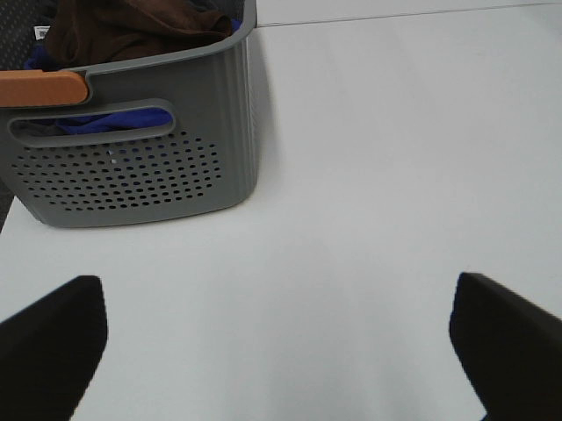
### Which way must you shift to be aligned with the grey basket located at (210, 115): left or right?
left

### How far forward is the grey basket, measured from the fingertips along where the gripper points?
24.8 centimetres

